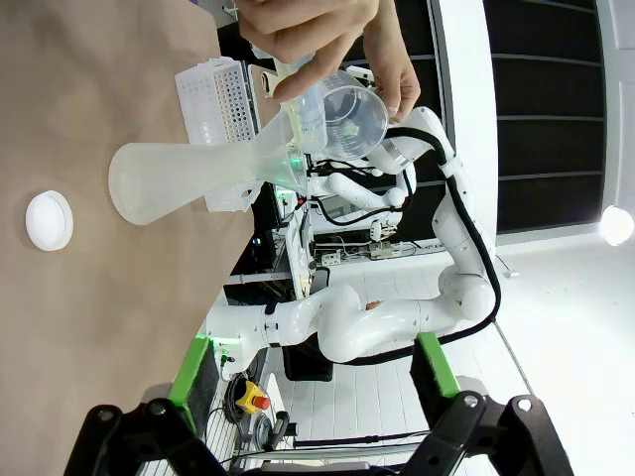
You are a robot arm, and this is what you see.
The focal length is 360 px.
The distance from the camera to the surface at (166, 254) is 486 mm.
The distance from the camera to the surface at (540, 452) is 73 mm.
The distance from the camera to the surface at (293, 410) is 2814 mm.
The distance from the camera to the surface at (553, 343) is 2903 mm.
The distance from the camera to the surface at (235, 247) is 796 mm.
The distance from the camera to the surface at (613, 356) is 2509 mm.
